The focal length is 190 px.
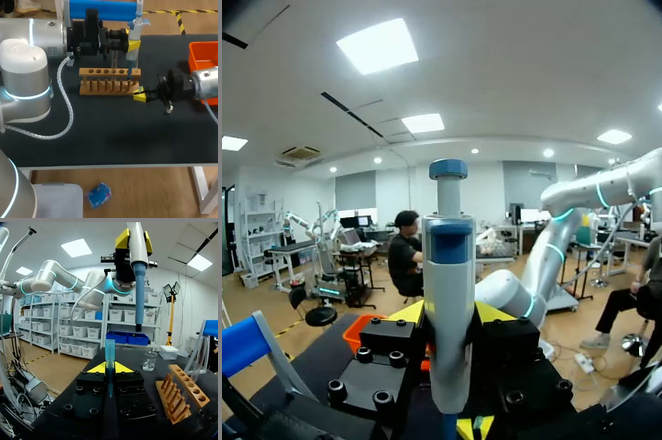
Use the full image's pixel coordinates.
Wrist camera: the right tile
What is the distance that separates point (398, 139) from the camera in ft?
11.774

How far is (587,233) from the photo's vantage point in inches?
76.48

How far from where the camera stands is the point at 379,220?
5526 millimetres

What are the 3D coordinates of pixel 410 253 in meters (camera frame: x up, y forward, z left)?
(-0.304, 1.745, 0.280)

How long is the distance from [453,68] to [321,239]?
281.4cm

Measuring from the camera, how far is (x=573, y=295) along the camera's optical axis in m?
1.956

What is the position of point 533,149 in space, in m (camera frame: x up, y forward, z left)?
(1.654, 3.968, -2.095)

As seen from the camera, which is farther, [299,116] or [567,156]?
[567,156]

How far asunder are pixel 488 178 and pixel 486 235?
3187mm

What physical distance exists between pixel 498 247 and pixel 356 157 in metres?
3.812

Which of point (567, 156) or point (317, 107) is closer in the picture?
point (317, 107)

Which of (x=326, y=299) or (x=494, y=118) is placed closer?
(x=326, y=299)

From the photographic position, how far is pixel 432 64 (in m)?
1.472

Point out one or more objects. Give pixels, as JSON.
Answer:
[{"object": "pipette", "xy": [449, 303]}]

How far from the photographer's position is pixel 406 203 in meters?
5.432

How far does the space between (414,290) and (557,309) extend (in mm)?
1671

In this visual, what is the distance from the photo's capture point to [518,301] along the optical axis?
351 millimetres

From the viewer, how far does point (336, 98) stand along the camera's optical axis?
1782 mm
